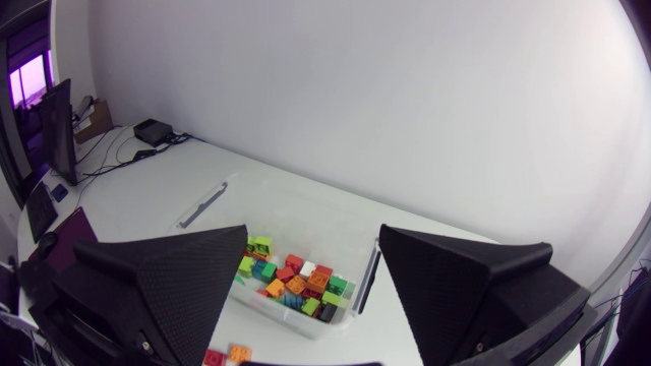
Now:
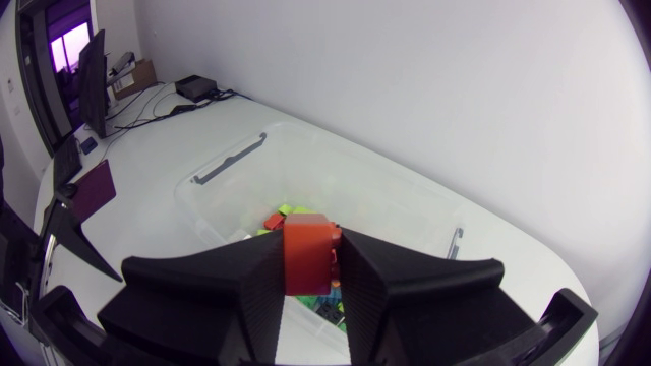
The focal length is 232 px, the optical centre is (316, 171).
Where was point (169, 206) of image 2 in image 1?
hidden
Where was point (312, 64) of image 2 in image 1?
[258, 109]
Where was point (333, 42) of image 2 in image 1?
[274, 89]
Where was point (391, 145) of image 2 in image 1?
[331, 174]
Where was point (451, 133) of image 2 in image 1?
[381, 158]
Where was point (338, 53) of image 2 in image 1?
[279, 99]
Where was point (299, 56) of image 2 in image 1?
[246, 102]
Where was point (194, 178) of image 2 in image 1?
[179, 224]
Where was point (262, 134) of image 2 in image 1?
[224, 183]
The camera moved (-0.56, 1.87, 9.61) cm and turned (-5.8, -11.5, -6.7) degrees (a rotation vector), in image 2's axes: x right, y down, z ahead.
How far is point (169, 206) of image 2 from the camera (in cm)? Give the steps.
Same point in image 1: hidden, so can't triangulate
Depth by eye ≈ 42.3 cm
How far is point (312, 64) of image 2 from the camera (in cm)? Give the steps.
Same point in image 1: (258, 109)
Lens distortion: too large to triangulate
Depth by eye ≈ 57.1 cm
